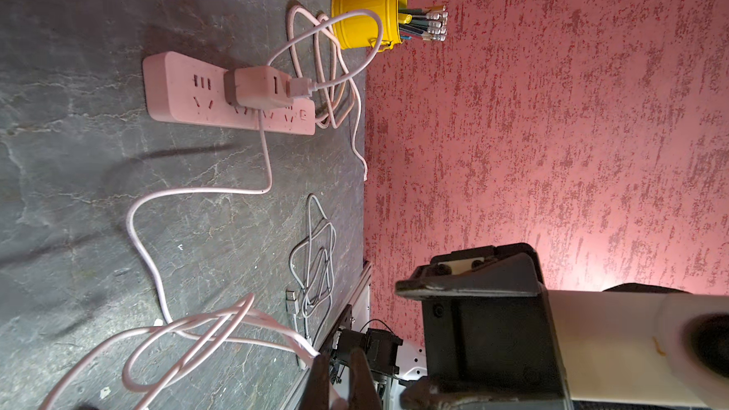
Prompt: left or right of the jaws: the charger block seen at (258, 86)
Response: Left

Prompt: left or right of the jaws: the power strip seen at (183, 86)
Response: Left

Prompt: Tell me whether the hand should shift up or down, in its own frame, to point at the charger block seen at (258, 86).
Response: Up

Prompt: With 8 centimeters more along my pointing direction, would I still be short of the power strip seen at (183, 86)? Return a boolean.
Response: True

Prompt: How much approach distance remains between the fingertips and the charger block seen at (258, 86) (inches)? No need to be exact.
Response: 7 inches

